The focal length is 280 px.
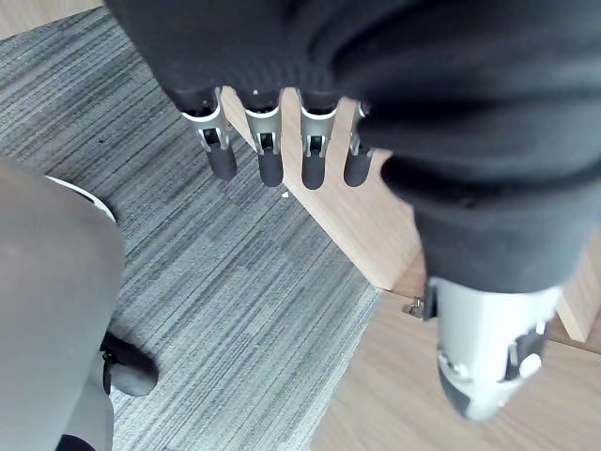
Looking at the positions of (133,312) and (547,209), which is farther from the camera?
(133,312)

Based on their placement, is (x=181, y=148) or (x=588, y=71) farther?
(x=181, y=148)

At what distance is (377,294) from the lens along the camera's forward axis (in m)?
0.807

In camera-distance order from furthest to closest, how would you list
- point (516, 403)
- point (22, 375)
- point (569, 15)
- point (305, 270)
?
point (305, 270)
point (516, 403)
point (22, 375)
point (569, 15)

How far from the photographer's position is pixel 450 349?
0.221 feet

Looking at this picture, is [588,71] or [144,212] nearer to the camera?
[588,71]

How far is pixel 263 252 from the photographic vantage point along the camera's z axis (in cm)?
64.8

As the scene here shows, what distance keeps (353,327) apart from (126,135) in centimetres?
67.6

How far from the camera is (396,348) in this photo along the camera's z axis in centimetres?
63.2

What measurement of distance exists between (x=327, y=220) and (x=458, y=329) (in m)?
0.607

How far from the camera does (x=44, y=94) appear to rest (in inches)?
18.15

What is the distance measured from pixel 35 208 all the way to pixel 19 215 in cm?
1.2

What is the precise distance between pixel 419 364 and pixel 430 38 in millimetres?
646

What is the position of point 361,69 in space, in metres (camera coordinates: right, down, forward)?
(0.008, -0.026, 0.045)

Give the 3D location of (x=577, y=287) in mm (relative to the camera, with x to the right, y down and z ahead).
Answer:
(344, 69, 364)

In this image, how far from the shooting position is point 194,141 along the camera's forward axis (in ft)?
1.874

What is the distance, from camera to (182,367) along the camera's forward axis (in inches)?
22.75

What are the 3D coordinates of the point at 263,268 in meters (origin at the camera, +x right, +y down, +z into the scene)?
(-0.105, 0.078, 0.649)

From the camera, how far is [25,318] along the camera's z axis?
0.511ft

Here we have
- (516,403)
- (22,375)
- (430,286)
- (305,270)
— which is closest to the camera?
(430,286)

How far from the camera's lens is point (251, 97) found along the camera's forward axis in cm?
10.5

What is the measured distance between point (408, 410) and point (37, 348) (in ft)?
1.905

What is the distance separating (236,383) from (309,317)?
219 mm
